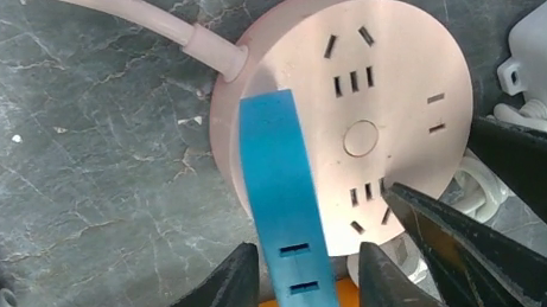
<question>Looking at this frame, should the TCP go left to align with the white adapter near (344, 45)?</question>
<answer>nope</answer>
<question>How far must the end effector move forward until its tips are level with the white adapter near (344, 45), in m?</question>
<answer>I'd say 0.065 m.</answer>
